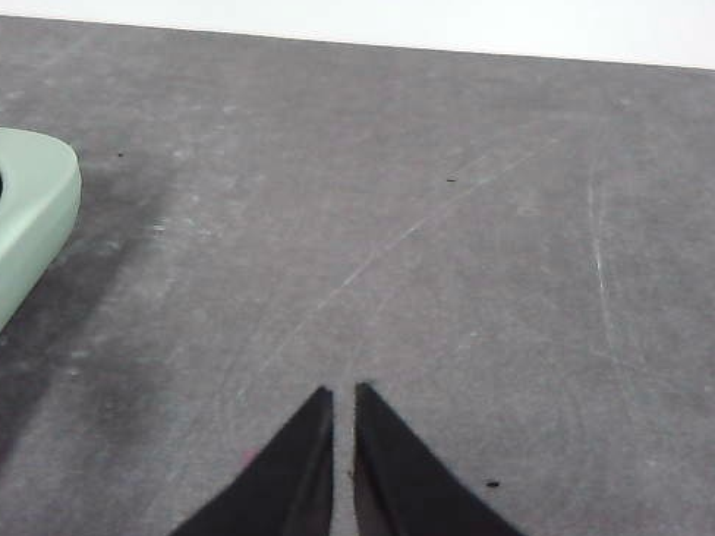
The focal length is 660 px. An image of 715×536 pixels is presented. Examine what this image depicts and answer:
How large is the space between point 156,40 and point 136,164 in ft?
0.876

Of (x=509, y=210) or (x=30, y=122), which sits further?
(x=30, y=122)

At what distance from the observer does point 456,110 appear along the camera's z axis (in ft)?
1.812

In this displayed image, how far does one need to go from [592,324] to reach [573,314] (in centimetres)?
1.1

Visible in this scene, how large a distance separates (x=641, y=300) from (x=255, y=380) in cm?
20.8

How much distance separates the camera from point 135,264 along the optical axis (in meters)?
0.347

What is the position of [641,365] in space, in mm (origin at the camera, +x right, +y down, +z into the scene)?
(132, 45, 314)

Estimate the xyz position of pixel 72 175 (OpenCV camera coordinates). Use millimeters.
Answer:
(-137, -45, 314)

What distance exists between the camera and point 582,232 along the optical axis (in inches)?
16.07

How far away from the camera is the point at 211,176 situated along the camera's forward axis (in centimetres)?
43.1

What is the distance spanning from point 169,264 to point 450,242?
160mm

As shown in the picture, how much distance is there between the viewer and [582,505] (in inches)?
9.83

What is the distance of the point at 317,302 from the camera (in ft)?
1.096

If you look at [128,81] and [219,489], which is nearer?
[219,489]

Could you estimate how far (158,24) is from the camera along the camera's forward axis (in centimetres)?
68.3

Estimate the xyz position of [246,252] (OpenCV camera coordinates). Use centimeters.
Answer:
(-6.1, -0.9, 36.4)

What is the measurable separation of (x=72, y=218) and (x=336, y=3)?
1.432 feet

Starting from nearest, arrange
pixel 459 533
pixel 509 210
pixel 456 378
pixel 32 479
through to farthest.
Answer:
pixel 459 533 → pixel 32 479 → pixel 456 378 → pixel 509 210

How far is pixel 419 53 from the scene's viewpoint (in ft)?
2.206

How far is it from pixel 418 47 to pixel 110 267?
0.453 m

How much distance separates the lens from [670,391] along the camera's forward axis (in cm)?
30.2

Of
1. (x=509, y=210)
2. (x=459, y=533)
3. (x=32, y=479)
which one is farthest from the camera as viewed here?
(x=509, y=210)

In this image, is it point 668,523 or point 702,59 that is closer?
point 668,523
